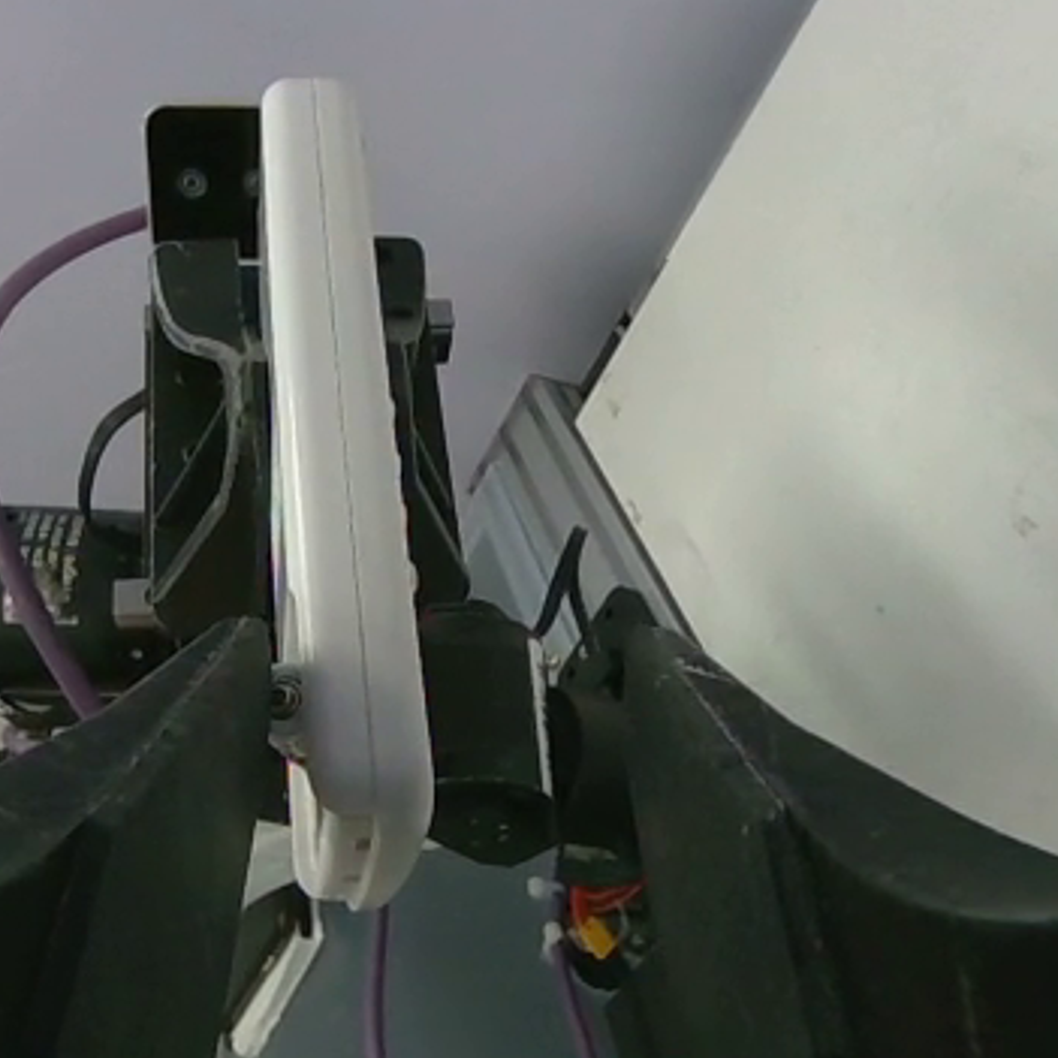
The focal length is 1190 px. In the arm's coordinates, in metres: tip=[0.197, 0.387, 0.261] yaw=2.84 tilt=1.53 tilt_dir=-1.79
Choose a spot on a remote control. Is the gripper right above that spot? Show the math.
Remote control: pixel (339, 535)
Going straight down, the gripper lands at: (443, 645)
Offset right in the picture ≈ -0.001 m
Offset up in the picture ≈ 0.012 m
Picture right, in the arm's axes = (cos(yaw), sin(yaw)) = (cos(2.84), sin(2.84)) = (-0.955, 0.297)
Picture up, in the arm's axes = (-sin(yaw), cos(yaw)) = (-0.297, -0.955)
Move = offset right * picture right + offset up * picture up = -0.001 * (-0.955, 0.297) + 0.012 * (-0.297, -0.955) = (-0.003, -0.012) m
Goal = tip + move = (0.197, 0.387) + (-0.003, -0.012) = (0.194, 0.375) m
Distance to move = sqrt((-0.003)^2 + (-0.012)^2) = 0.012 m
Lined up (within 0.02 m)? 0.012 < 0.02, so yes
